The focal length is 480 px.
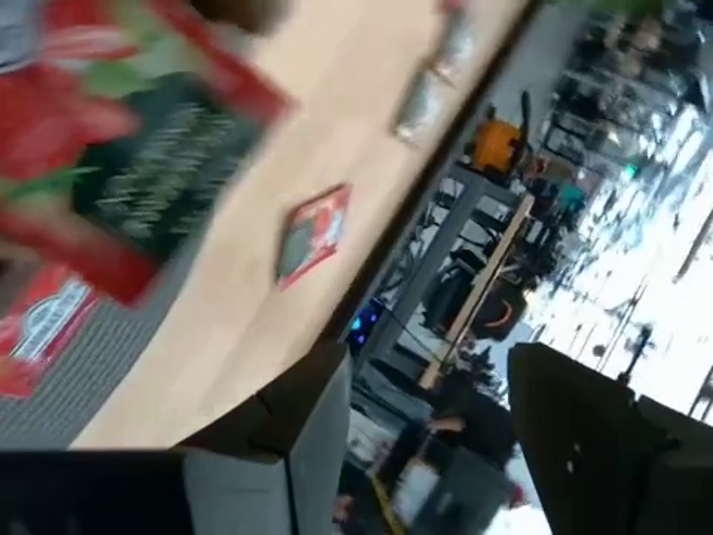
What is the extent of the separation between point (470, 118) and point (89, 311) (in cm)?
43.6

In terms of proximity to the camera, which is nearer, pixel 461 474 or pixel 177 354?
pixel 177 354

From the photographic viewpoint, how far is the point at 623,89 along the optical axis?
343.2cm

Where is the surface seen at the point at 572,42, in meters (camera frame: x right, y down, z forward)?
(1.672, -1.739, 3.631)

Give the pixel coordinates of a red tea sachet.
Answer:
(82,149)

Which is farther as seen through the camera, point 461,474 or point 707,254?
point 707,254

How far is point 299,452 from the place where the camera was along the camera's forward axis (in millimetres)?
63

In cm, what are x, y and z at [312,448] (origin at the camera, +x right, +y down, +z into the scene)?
(-0.6, 2.6, 7.0)

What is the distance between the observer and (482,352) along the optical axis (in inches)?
110.37

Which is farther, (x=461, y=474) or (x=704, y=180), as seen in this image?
(x=704, y=180)

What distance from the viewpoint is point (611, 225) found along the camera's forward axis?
3.268m

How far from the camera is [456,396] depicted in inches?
106.60

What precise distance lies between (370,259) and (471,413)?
7.799 ft

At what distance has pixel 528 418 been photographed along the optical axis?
9.1 cm

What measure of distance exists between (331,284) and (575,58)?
12.817 feet

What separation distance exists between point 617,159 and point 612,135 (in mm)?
187

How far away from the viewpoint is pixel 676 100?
10.775ft

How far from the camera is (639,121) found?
3.353 metres
